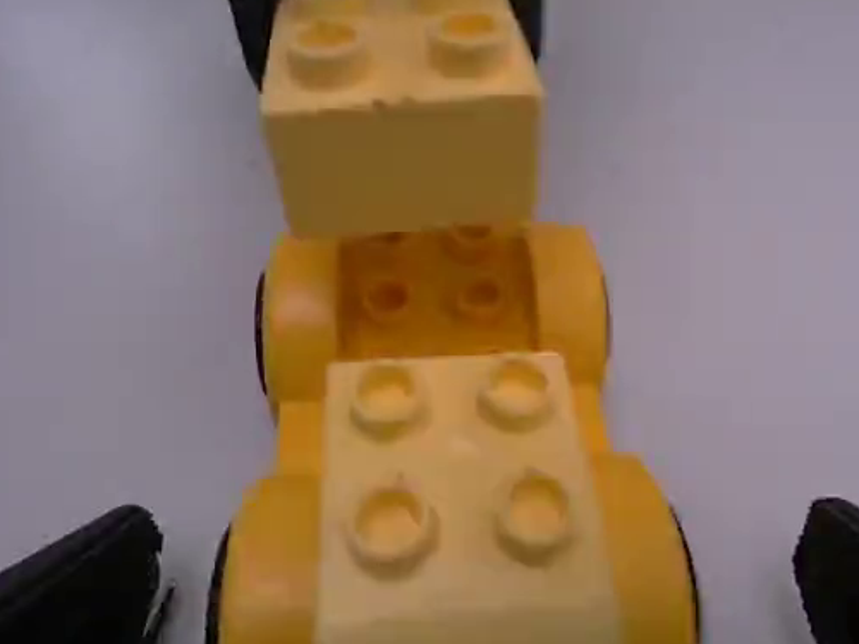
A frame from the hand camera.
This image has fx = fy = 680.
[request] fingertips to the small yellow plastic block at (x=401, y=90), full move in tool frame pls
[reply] 0.9 cm to the left, 6.0 cm up and 0.8 cm forward
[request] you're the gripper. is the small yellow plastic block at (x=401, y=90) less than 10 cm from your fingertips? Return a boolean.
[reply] True
